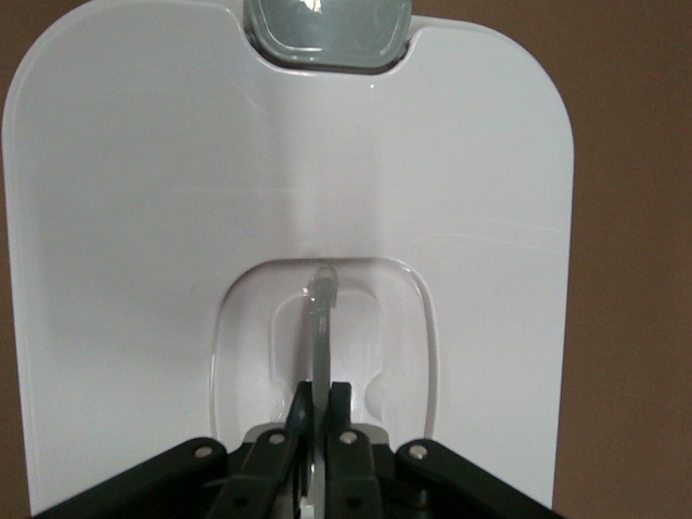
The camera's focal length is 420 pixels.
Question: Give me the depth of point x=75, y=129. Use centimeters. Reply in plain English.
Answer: The range from the camera to point x=75, y=129 is 17.3 centimeters.

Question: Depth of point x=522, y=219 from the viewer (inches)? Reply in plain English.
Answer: Along the camera's viewing axis, point x=522, y=219 is 8.1 inches out.

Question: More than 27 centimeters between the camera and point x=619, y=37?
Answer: Yep

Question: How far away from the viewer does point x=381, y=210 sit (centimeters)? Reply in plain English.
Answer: Seen from the camera, point x=381, y=210 lies at a depth of 18.8 centimeters.

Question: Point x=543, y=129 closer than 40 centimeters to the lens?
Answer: Yep

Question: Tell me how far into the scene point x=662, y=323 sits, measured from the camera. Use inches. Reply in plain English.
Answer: The range from the camera to point x=662, y=323 is 15.9 inches.

